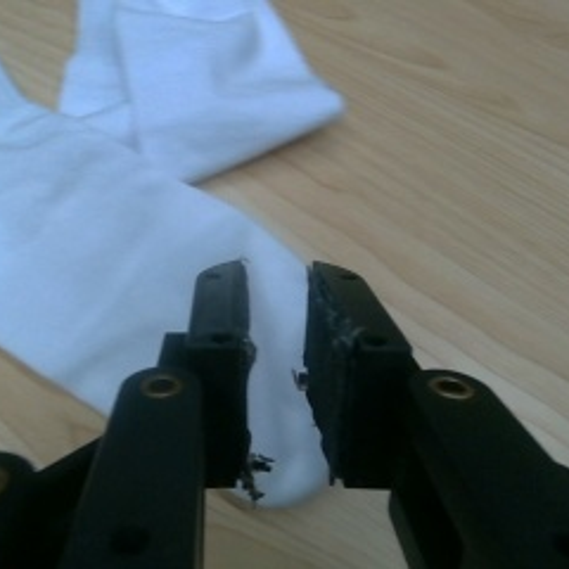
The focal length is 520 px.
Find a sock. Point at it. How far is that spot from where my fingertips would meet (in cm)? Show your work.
Where the fingertips would meet: pixel (264, 323), depth: about 11.2 cm
Sock: pixel (193, 81), depth: about 18.8 cm
Ahead = object depth - fingertip depth = 18.8 - 11.2 = 7.6 cm
Right of the fingertips: about -2.0 cm
Down from the fingertips: about -8.3 cm
Distance = sqrt(ahead^2 + right^2 + down^2) = sqrt(7.6^2 + (-2.0)^2 + (-8.3)^2) = 11.4 cm
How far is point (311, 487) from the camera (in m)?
0.149
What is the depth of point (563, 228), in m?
0.205
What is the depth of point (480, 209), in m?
0.205
